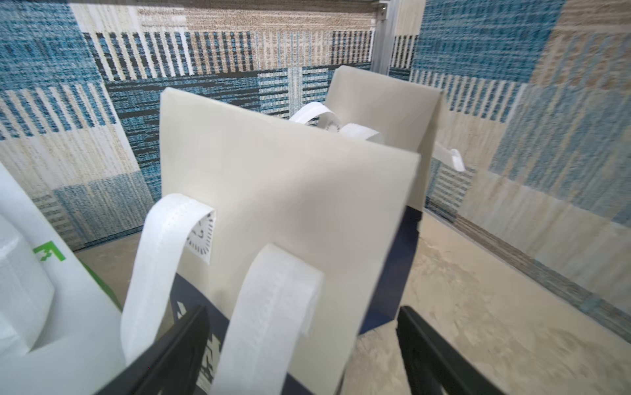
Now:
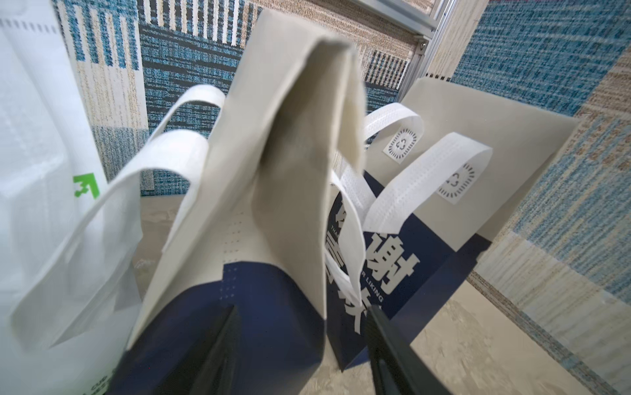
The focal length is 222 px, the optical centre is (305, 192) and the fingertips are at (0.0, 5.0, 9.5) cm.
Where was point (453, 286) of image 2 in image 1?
[409, 257]
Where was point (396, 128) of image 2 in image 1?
[325, 122]
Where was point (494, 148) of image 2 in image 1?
[383, 130]
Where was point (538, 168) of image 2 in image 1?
[421, 140]
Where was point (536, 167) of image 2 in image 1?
[419, 139]
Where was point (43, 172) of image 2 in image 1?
[4, 254]
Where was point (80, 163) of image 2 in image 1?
[36, 236]
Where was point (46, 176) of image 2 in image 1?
[7, 256]
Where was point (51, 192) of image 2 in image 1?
[15, 264]
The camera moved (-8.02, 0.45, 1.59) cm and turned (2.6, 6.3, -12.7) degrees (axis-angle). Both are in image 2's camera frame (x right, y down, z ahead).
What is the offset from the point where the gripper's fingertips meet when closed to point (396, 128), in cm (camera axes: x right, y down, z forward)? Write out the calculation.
In image 1: (325, 122)
Lens distortion: small
Corrected for the turn = (325, 122) rotated by (-2.6, -6.3, 12.7) degrees = (314, 137)
Parallax in x = 314 - 396 = -82 px
Pixels from centre = 314 - 305 = 9 px
Depth = (focal length * move right - pixels from centre * move ahead) / parallax = (222 * (-8.02) - 9 * 1.59) / (-82) = (-1780.44 - 14.31) / (-82) = -1794.75 / (-82) = 21.9 cm
Right of the camera: about 9.0 cm
Down from the camera: about -5.8 cm
Offset = (right, down, depth) - fingertips = (9.0, -5.8, 21.9) - (0.0, 5.0, 9.5) = (9.0, -10.8, 12.4) cm
Between the fingers? no
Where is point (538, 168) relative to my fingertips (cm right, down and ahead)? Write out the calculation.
In image 1: (421, 140)
Lens distortion: small
Corrected for the turn = (421, 140) rotated by (-2.6, -6.3, 12.7) degrees = (398, 175)
Parallax in x = 398 - 538 = -140 px
Pixels from centre = 398 - 305 = 93 px
Depth = (focal length * move right - pixels from centre * move ahead) / parallax = (222 * (-8.02) - 93 * 1.59) / (-140) = (-1780.44 - 147.87) / (-140) = -1928.31 / (-140) = 13.8 cm
Right of the camera = (x - centre x) * depth / focal length = (538 - 305) * 13.8 / 222 = 14.5 cm
Down from the camera = (y - centre y) * depth / focal length = (168 - 192) * 13.8 / 222 = -1.5 cm
Offset = (right, down, depth) - fingertips = (14.5, -1.5, 13.8) - (0.0, 5.0, 9.5) = (14.5, -6.5, 4.3) cm
Between the fingers? no
